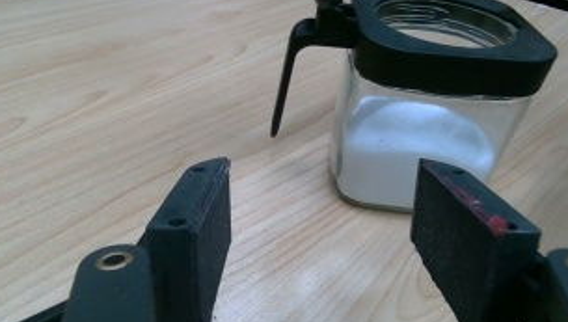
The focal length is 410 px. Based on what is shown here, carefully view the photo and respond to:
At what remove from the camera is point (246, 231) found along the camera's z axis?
0.589ft

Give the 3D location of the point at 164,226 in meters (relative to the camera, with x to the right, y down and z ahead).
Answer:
(-0.021, 0.011, 0.070)

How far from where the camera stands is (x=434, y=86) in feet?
0.479

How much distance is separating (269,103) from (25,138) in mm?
141

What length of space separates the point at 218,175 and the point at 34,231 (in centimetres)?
12.6

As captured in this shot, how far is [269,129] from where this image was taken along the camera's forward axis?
9.49 inches

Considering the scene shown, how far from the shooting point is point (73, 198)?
7.44 inches

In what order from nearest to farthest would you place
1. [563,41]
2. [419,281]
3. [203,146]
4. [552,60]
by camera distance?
[552,60] → [419,281] → [203,146] → [563,41]

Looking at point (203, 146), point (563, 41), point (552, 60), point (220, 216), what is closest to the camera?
point (220, 216)

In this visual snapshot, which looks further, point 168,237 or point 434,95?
point 434,95

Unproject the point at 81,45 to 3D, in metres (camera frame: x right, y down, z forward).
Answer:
(-0.157, -0.089, 0.312)

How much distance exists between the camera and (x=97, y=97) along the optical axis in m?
0.257

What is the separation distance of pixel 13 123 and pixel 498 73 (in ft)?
0.810

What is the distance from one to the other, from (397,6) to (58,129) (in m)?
0.193

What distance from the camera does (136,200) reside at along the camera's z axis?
191 mm

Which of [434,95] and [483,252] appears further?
[434,95]

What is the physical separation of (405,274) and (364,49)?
9.2cm

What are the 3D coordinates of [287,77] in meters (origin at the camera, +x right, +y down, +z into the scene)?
(0.002, -0.038, 0.185)

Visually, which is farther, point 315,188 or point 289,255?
point 315,188

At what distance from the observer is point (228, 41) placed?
1.096ft

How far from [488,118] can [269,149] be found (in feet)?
0.365

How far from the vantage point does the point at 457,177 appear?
3.44 inches

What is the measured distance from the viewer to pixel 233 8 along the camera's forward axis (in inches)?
15.46
